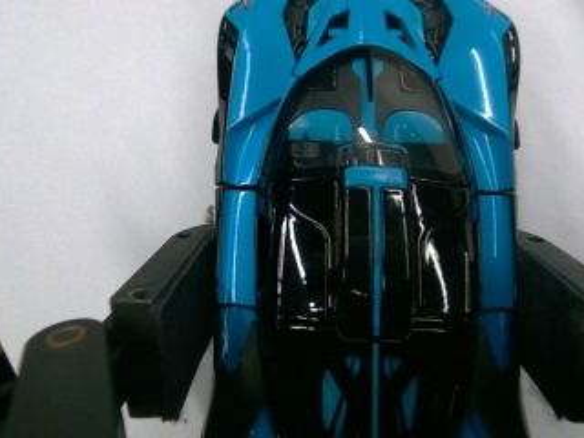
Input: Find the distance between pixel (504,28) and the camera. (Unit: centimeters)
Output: 8.0 centimetres
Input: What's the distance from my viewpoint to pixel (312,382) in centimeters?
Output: 7.5 centimetres
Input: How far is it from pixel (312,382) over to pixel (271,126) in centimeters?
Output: 5.1 centimetres
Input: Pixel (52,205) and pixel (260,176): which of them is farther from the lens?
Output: pixel (52,205)
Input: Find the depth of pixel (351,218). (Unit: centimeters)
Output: 7.6 centimetres
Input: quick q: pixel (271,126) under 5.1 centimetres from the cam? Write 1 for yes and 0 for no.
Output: 0
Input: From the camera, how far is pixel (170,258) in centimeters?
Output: 8.0 centimetres
